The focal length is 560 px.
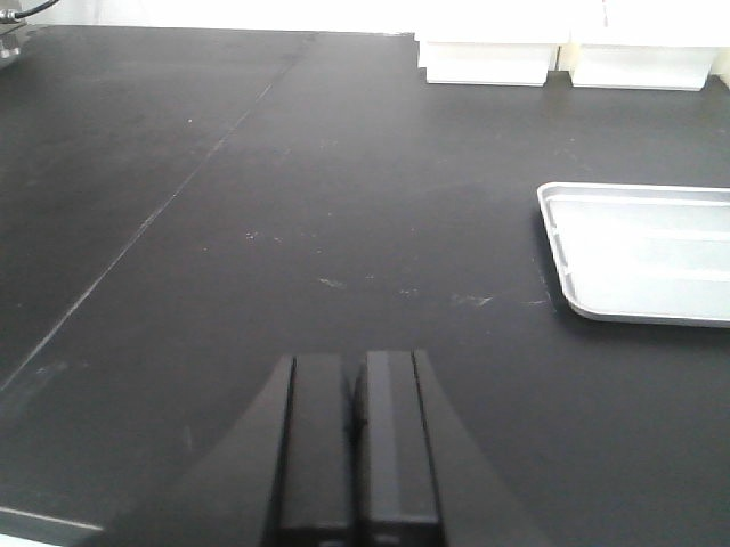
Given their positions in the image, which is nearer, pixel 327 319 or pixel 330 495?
pixel 330 495

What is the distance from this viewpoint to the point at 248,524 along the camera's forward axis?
65 millimetres

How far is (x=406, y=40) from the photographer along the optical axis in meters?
0.816

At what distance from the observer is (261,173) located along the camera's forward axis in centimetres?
49.5

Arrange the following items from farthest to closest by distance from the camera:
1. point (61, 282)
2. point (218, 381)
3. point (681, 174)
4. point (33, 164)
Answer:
point (33, 164) > point (681, 174) > point (61, 282) > point (218, 381)

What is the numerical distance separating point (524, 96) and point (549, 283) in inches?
13.02

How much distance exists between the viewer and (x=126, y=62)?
0.788 meters

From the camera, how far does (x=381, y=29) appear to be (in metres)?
0.868

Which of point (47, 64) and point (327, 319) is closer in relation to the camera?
point (327, 319)

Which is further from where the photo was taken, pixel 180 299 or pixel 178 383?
pixel 180 299

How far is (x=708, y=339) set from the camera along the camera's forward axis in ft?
1.026

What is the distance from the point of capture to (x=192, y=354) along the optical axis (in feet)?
1.048

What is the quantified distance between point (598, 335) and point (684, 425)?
0.210 feet

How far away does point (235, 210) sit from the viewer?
0.446 m

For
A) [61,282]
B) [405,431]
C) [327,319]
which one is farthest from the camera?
[61,282]

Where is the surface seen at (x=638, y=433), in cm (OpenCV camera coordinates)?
(13.5, 8.7, 26.7)

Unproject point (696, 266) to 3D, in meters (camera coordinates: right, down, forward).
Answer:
(0.218, 0.011, 0.358)

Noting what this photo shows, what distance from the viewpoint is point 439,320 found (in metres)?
0.334

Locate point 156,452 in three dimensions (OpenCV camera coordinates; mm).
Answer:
(-92, 97, 269)

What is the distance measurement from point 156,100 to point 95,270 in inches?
12.98

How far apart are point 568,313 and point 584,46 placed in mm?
367

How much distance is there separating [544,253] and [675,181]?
156 mm

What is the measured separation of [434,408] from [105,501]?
0.216 meters
